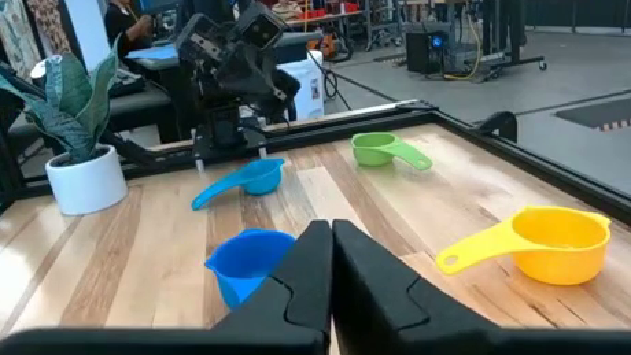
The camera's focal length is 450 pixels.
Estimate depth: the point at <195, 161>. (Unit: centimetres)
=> 73.5 cm
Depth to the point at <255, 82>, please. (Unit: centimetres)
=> 62.6 cm
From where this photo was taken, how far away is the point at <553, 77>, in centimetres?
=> 402.9 cm
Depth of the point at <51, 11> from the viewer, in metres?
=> 4.110 m
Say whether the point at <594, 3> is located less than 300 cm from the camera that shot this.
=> no
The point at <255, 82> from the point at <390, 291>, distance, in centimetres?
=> 58.4 cm
